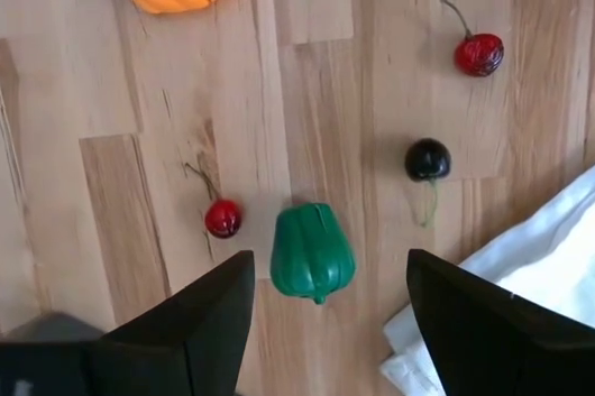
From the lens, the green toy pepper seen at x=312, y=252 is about 0.19 metres away.
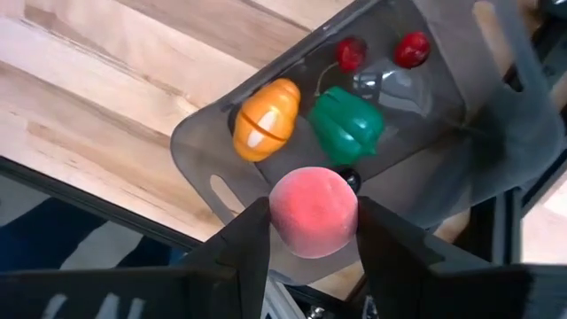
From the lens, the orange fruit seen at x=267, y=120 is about 0.21 metres away.
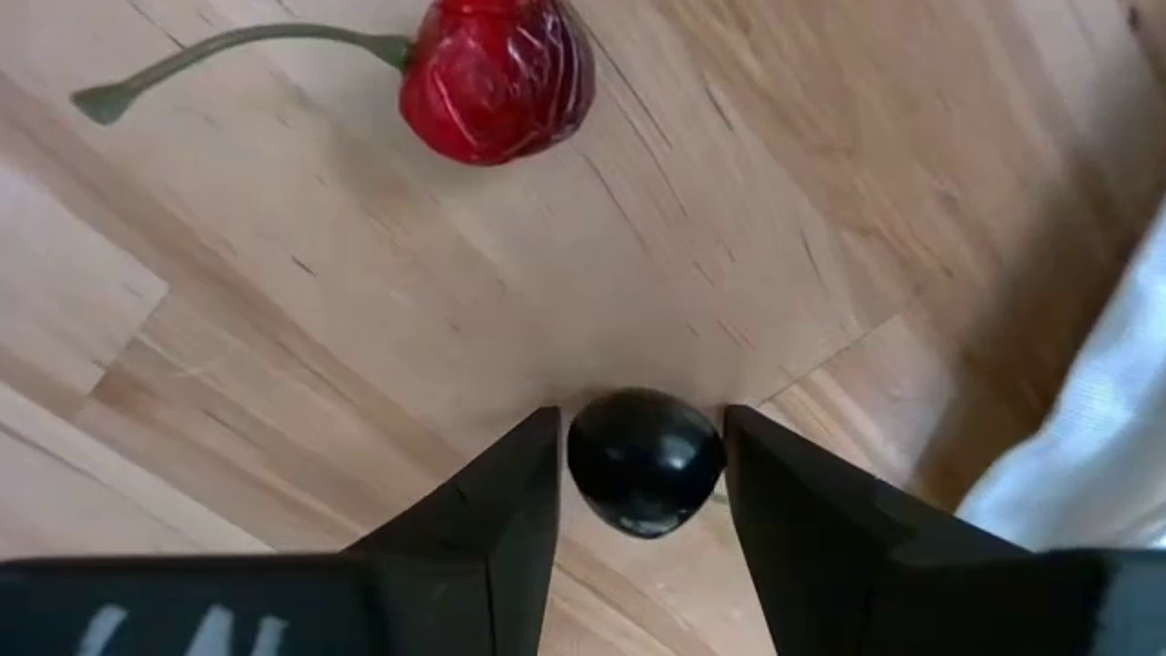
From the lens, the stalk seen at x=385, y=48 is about 0.08 metres away.
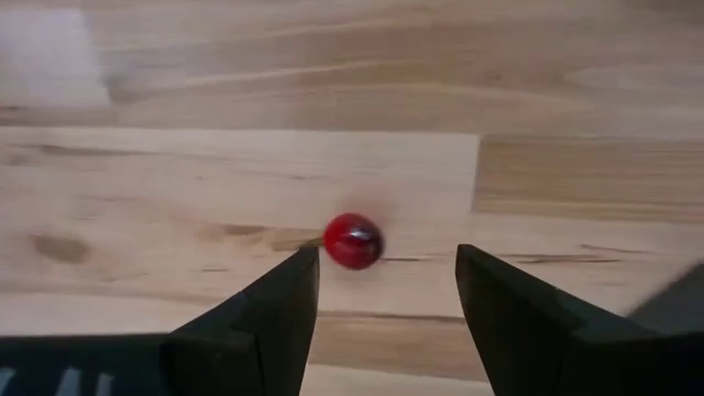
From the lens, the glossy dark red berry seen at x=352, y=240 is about 0.14 metres away.
